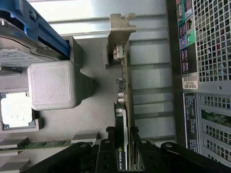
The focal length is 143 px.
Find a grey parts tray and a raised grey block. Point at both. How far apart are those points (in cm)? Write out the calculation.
Grey parts tray: pixel (90, 119), depth ≈ 22.6 cm
Raised grey block: pixel (52, 84), depth ≈ 8.4 cm
Difference across the image ≈ 5.1 cm
Depth difference = 22.6 - 8.4 = 14.2 cm
Total distance = √(difference across the image² + depth difference²) = √(5.1² + 14.2²) = 15.1 cm
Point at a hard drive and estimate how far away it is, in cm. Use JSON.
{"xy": [14, 57], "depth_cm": 14.5}
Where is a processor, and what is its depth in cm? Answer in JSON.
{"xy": [16, 108], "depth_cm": 20.5}
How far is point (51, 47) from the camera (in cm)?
13.4
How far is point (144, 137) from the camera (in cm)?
23.1
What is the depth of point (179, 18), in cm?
20.0
